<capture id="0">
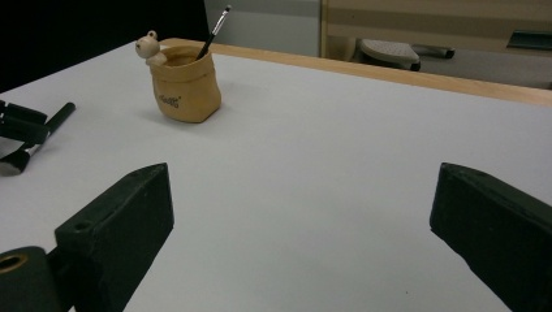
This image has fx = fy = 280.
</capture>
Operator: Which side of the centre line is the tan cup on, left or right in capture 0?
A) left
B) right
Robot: A
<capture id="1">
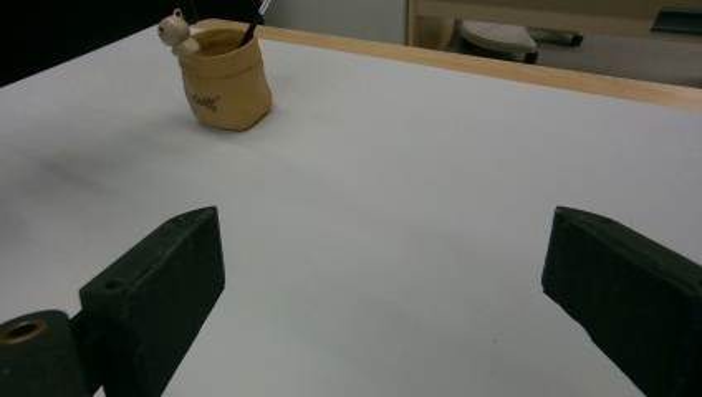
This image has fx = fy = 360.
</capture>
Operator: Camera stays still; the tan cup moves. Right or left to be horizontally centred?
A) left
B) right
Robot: B
